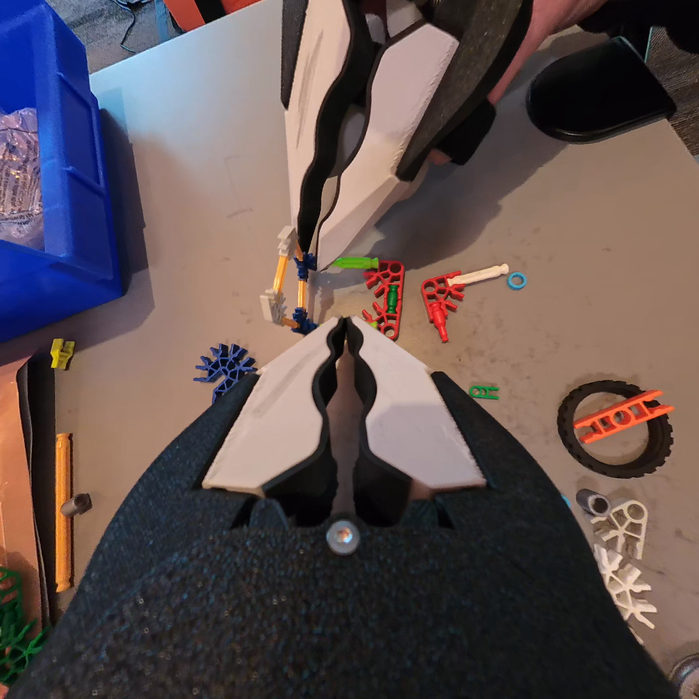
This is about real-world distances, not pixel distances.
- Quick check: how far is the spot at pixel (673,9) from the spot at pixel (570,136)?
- I'd say 0.06 metres.
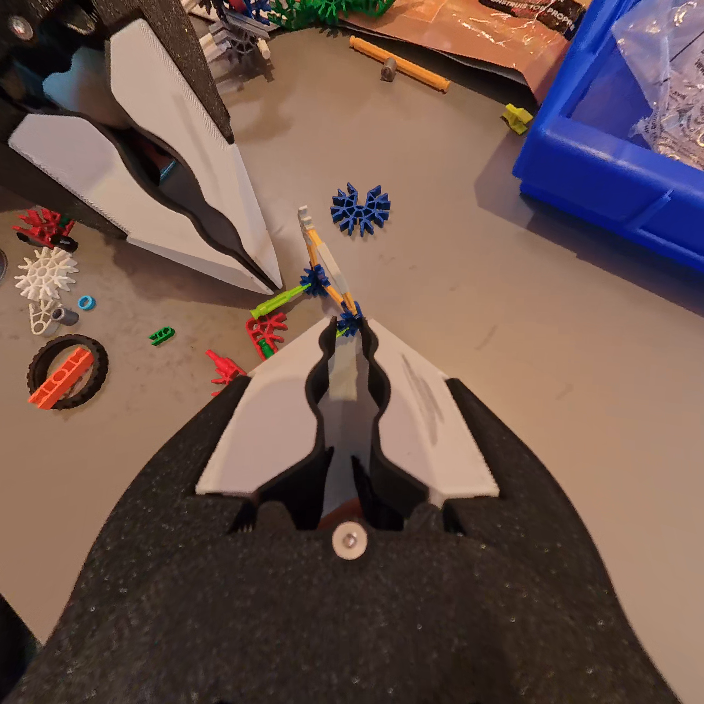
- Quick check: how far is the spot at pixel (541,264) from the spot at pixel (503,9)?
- I'd say 0.18 metres.
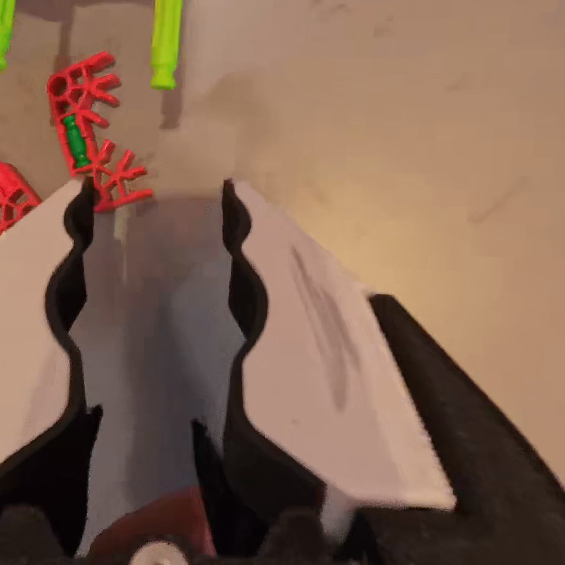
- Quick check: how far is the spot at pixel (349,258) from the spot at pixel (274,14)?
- I'd say 0.08 metres.
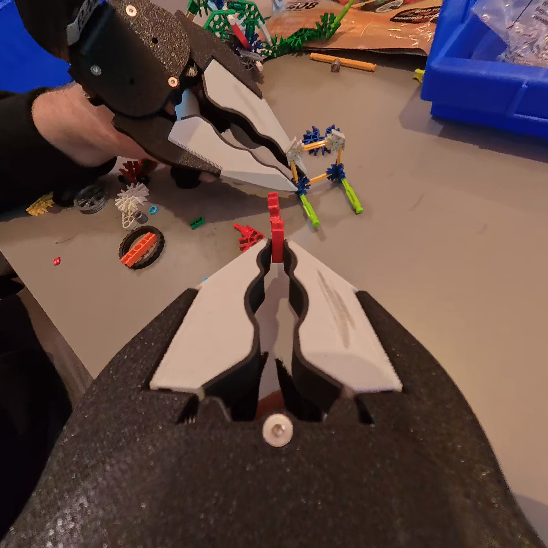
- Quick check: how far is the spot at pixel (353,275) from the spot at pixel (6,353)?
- I'd say 0.42 metres.
